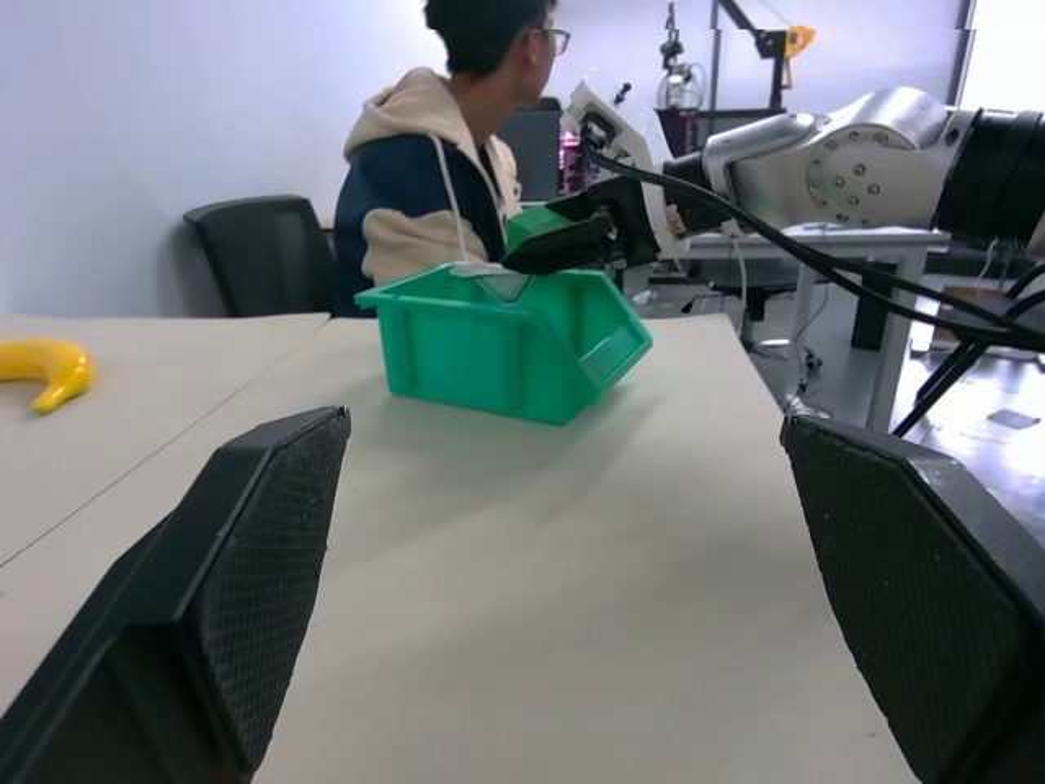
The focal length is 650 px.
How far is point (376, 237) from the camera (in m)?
0.88
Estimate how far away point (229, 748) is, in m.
0.06
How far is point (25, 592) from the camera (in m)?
0.28
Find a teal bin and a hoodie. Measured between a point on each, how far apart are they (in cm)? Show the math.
Teal bin: pixel (539, 358), depth ≈ 41.8 cm
Hoodie: pixel (430, 200), depth ≈ 88.5 cm
Difference across the image ≈ 28.1 cm
Depth difference = 88.5 - 41.8 = 46.7 cm
Straight-line distance = sqrt(difference across the image^2 + depth difference^2) = sqrt(28.1^2 + 46.7^2) = 54.5 cm
